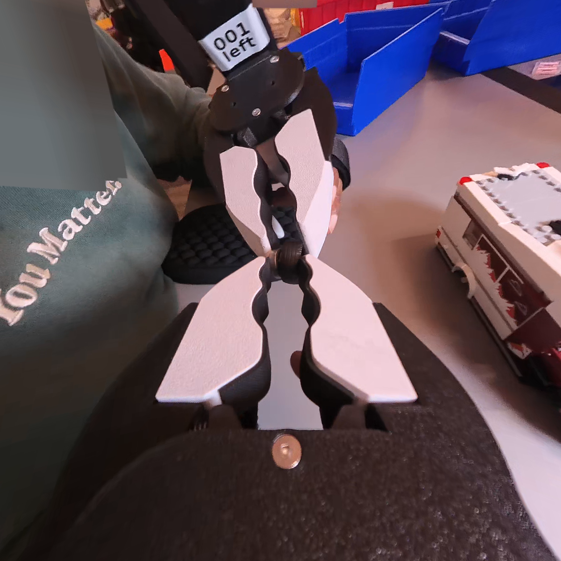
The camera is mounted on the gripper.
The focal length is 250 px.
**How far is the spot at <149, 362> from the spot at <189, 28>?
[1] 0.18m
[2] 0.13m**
[1]

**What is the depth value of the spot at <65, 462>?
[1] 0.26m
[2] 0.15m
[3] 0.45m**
[2]

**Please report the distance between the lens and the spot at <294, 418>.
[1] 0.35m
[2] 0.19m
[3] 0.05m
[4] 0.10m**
[2]

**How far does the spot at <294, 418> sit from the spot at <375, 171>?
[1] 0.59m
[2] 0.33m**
[2]

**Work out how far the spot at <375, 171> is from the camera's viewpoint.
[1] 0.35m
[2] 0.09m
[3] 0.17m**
[1]

